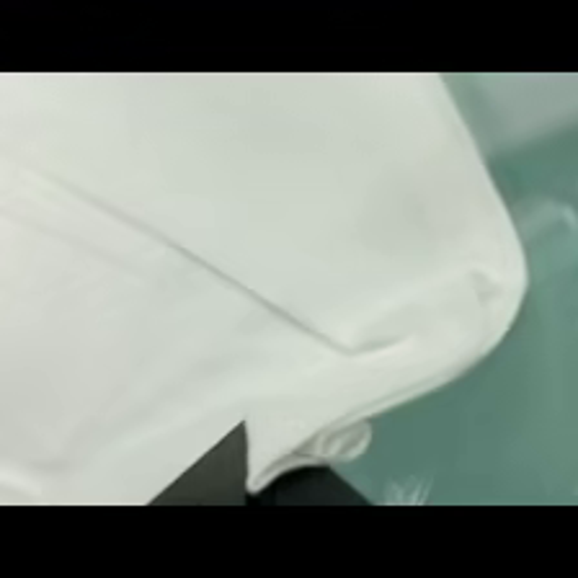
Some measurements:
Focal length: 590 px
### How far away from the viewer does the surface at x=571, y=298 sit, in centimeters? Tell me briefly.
Looking through the camera, the surface at x=571, y=298 is about 19.6 centimeters away.

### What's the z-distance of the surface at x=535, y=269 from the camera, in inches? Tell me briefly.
The distance between the lens and the surface at x=535, y=269 is 7.9 inches.

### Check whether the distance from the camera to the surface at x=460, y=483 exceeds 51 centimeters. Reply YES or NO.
NO.

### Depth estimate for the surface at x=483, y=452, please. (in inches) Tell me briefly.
In this image, the depth of the surface at x=483, y=452 is roughly 9.4 inches.

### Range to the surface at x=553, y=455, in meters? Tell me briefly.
The z-distance from the camera to the surface at x=553, y=455 is 0.221 meters.

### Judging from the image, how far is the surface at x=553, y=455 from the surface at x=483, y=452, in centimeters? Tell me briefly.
Measured in 3D, the distance from the surface at x=553, y=455 to the surface at x=483, y=452 is 2.6 centimeters.

